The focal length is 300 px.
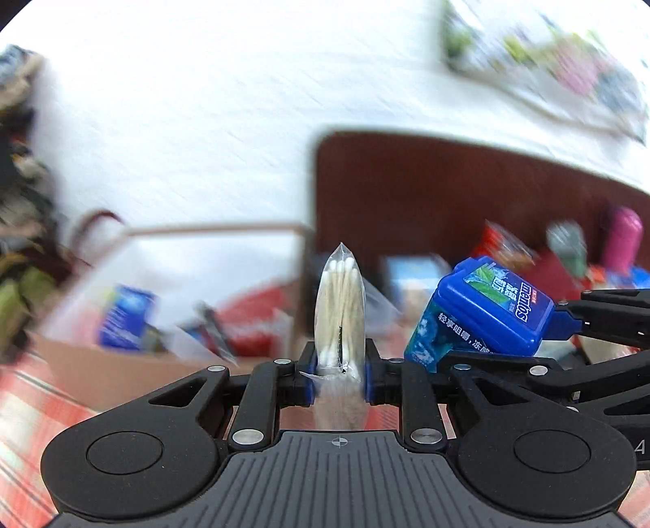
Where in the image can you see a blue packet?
(123, 312)

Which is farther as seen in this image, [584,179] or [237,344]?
[584,179]

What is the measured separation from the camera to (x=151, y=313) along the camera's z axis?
1.074 feet

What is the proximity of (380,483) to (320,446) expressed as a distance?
0.055 feet

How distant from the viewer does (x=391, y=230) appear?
0.416m

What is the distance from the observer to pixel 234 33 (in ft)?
0.917

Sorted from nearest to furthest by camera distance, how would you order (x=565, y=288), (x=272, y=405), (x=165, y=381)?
(x=272, y=405), (x=165, y=381), (x=565, y=288)

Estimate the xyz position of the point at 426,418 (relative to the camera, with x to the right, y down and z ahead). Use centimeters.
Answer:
(2.2, 3.5, 6.7)

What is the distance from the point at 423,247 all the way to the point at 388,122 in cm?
18.2

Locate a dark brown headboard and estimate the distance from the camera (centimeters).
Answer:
[447, 195], 39.0 centimeters

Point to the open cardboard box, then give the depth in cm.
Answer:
[133, 365], 20.6 cm

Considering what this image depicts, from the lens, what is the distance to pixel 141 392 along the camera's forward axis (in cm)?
22.9

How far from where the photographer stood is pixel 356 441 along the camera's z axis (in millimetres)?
60

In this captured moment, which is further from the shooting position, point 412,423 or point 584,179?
point 584,179

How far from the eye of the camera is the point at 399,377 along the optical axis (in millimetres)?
97

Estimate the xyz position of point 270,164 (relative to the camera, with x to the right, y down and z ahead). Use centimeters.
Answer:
(-8.9, -14.9, 38.2)

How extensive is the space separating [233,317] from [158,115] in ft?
0.994

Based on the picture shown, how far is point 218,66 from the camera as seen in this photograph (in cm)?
30.3

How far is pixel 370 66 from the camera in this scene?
1.037 feet

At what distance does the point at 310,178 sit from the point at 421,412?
1.179ft

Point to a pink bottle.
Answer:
(621,240)
